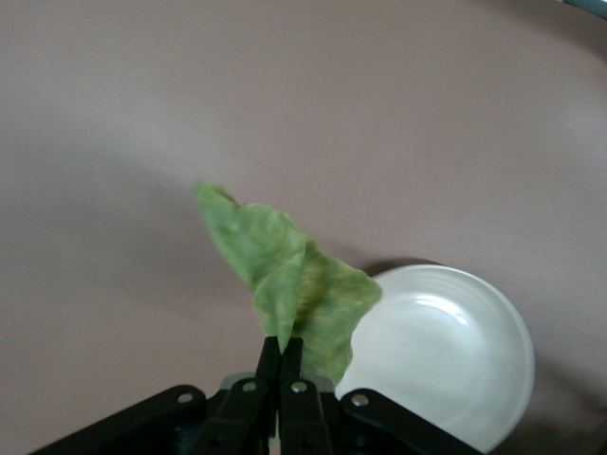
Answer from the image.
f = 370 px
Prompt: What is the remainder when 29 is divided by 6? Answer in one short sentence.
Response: The remainder is 5.

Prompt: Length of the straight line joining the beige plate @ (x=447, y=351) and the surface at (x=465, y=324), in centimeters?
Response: 3.1 cm

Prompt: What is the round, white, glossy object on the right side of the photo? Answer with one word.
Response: Plate

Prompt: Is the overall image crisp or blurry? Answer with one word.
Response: Blurry

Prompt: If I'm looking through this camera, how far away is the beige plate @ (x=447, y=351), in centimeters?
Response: 35.8 cm

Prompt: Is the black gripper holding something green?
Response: Yes, it is

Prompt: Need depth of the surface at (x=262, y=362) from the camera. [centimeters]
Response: 13.9 cm

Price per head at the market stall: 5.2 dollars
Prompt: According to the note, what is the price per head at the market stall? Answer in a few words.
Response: 5.2 dollars

